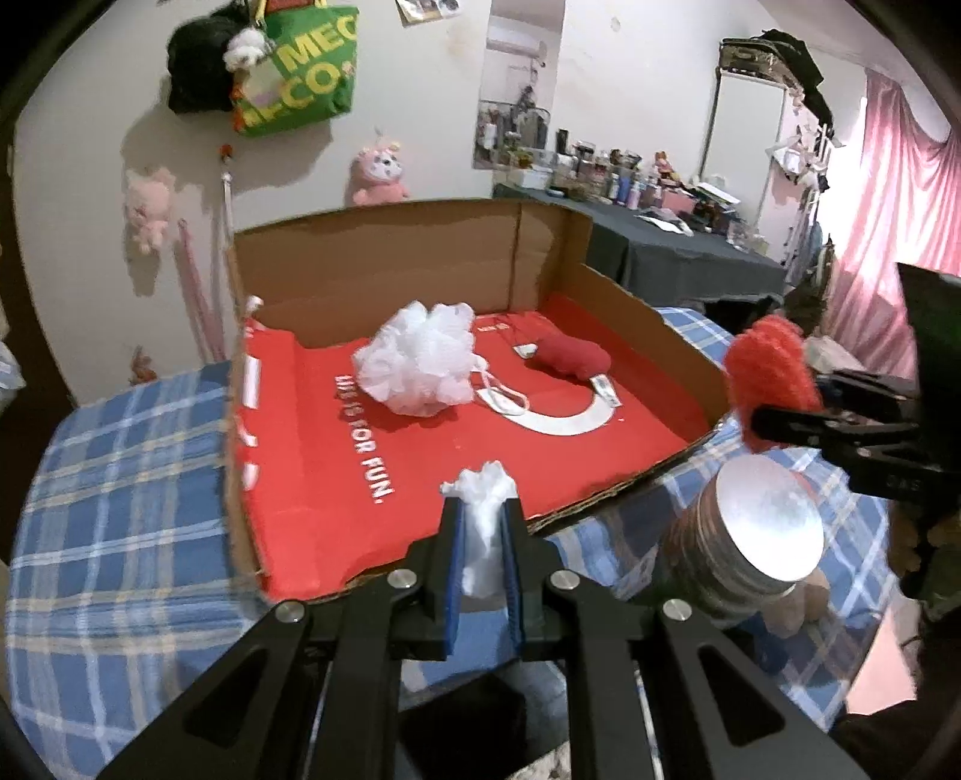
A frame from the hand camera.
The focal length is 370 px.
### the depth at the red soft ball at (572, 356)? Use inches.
13.2in

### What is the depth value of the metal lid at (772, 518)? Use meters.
0.095m

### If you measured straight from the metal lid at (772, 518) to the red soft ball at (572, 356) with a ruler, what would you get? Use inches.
10.2in

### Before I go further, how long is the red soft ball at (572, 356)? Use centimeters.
7.3cm

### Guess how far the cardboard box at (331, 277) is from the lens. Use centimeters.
30.4cm

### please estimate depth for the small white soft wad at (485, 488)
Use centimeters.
12.5cm

